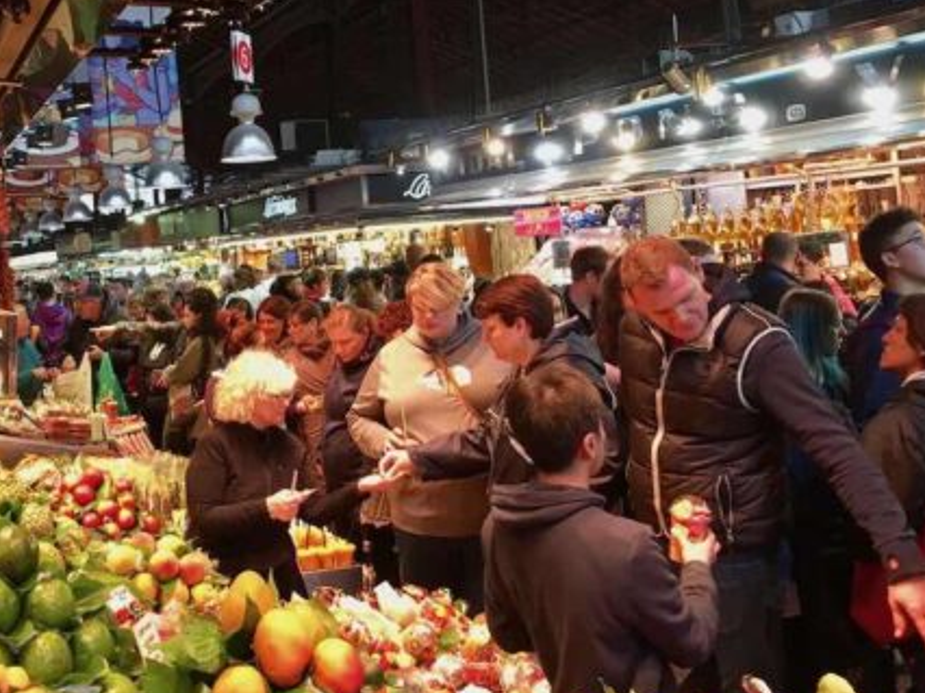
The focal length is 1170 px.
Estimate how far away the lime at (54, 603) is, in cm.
215.8
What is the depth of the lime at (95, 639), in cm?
213.1
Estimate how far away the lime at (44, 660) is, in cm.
202.9
